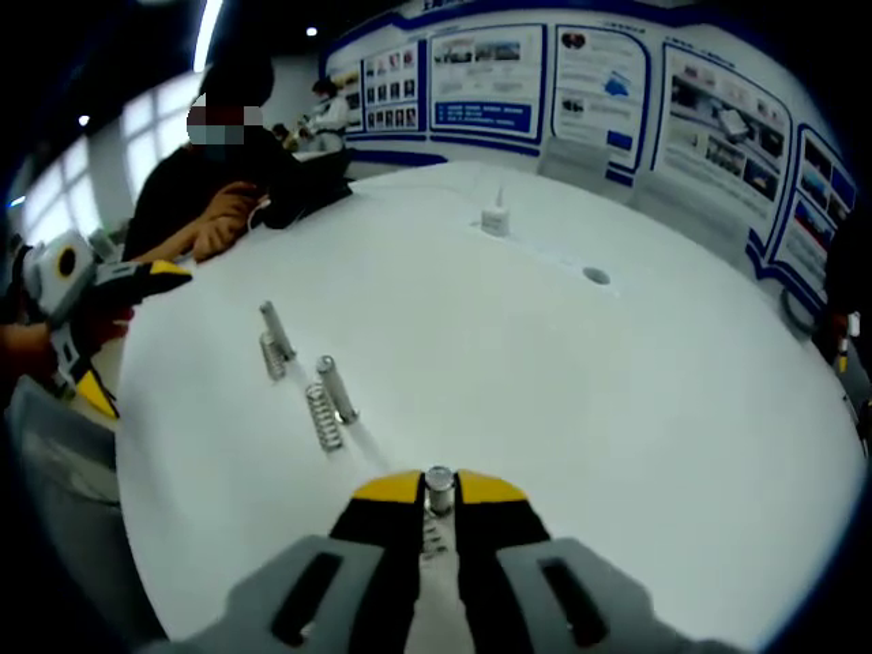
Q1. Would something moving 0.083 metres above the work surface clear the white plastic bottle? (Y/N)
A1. Y.

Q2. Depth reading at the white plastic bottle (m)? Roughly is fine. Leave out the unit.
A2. 0.39

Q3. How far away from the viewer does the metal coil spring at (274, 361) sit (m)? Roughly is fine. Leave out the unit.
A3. 0.22

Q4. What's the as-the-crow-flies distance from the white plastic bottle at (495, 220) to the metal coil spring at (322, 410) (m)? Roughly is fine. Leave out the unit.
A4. 0.34

